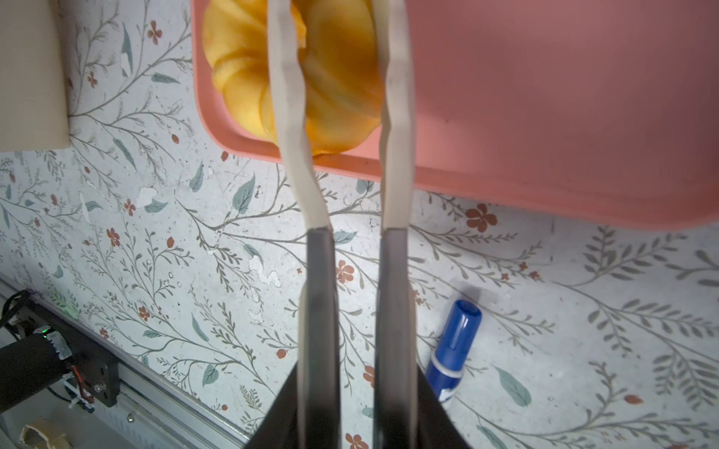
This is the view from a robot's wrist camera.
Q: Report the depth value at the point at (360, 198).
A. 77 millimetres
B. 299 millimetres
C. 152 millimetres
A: C.
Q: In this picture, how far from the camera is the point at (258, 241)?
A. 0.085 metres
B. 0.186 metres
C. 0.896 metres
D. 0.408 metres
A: B.
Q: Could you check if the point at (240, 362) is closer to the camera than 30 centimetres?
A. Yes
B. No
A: A.
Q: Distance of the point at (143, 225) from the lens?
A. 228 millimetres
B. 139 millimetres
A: A.
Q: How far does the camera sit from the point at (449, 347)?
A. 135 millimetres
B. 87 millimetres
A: A.
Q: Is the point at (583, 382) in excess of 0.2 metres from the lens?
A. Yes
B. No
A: B.
